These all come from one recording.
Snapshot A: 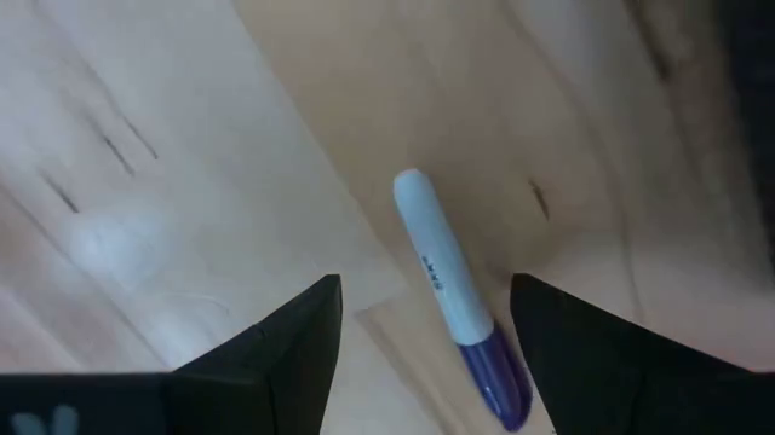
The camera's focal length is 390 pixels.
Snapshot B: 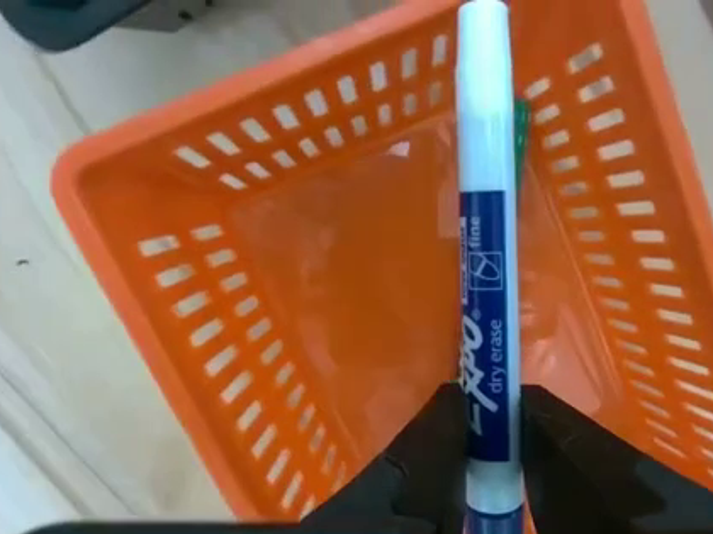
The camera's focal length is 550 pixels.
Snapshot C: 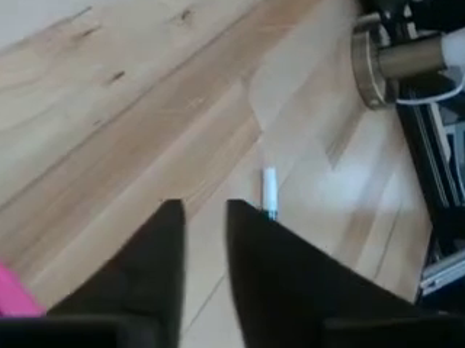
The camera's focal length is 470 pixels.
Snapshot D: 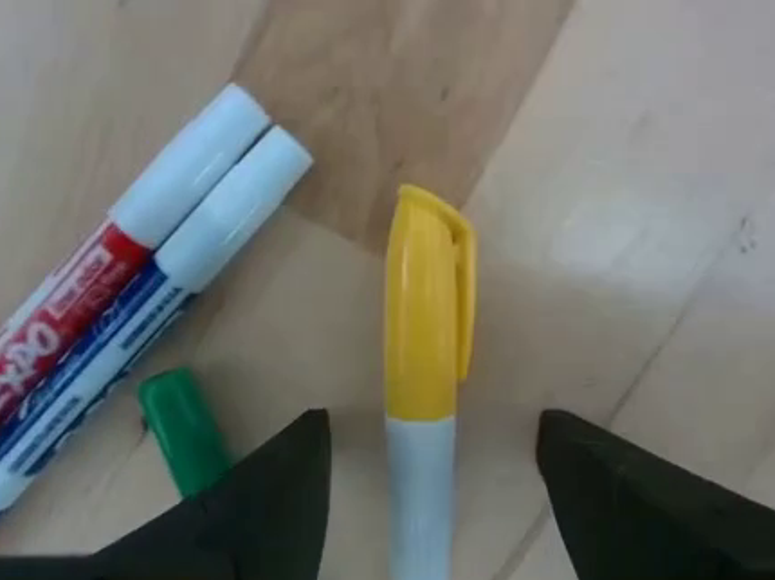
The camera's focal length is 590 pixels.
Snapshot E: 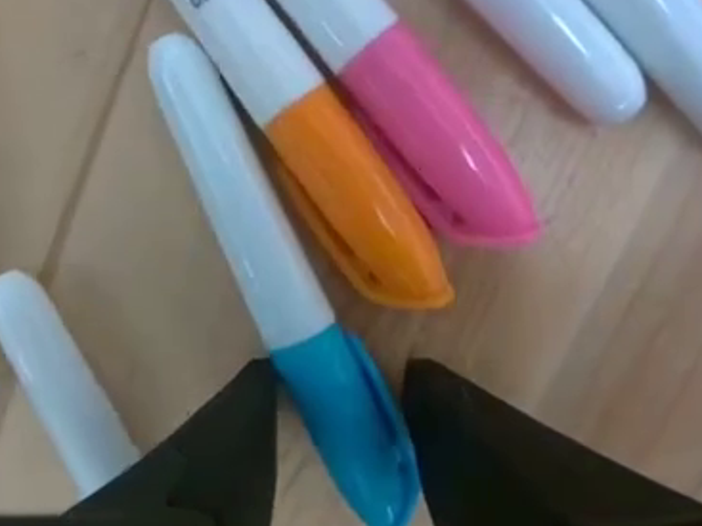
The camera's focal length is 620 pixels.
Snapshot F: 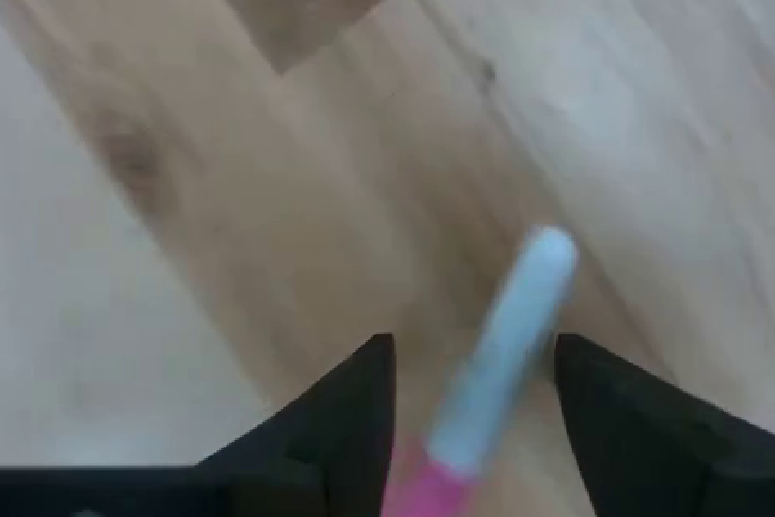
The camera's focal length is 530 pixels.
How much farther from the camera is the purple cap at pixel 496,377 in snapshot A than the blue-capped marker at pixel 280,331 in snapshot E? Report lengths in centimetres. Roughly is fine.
2 cm
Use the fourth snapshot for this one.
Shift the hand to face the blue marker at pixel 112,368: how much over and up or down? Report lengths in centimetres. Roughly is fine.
6 cm to the left, 1 cm up
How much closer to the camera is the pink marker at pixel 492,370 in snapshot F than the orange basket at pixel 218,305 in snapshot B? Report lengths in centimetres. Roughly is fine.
2 cm
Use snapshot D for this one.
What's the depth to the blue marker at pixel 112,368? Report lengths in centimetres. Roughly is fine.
10 cm
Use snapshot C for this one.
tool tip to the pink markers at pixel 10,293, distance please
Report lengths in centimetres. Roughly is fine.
11 cm
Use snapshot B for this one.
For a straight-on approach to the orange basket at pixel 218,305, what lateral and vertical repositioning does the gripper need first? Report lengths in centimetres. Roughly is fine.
6 cm to the left, 1 cm up
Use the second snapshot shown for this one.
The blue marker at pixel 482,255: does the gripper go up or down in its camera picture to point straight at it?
up
